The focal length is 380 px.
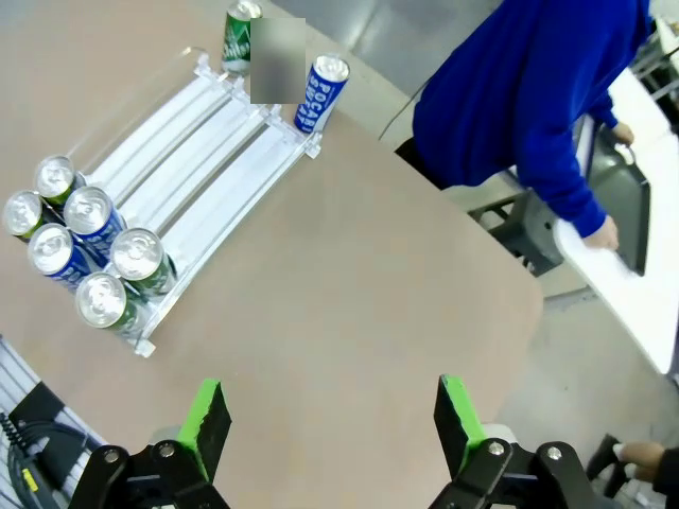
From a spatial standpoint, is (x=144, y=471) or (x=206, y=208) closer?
(x=144, y=471)

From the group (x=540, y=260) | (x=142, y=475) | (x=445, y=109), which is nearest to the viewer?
(x=142, y=475)

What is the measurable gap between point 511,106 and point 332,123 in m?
0.360

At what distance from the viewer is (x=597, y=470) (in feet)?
5.534

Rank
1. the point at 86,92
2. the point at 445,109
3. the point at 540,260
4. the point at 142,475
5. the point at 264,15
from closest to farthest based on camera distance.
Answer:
the point at 142,475, the point at 86,92, the point at 445,109, the point at 540,260, the point at 264,15

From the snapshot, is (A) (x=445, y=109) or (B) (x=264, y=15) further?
(B) (x=264, y=15)

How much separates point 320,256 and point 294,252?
0.122ft

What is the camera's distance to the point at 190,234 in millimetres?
474

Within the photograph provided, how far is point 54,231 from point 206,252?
203 mm

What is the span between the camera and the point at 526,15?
523 mm

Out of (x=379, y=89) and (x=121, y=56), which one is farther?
(x=379, y=89)

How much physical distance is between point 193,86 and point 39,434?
0.622 m

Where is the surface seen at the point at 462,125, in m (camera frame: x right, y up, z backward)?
(0.262, 0.299, -0.769)

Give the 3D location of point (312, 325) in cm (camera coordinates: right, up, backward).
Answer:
(-3.7, -8.0, -50.2)

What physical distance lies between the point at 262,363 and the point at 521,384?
5.191 ft

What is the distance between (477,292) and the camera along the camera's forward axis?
59.3cm

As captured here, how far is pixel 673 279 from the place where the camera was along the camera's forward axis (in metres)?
0.853

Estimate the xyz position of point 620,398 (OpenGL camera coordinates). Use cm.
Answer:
(174.3, -83.6, -185.5)

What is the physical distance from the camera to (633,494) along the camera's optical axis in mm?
1689

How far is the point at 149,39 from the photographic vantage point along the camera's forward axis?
20.72 inches

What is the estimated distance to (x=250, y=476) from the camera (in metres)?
0.430

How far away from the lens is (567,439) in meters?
1.661

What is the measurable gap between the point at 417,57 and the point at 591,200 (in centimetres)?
166.8
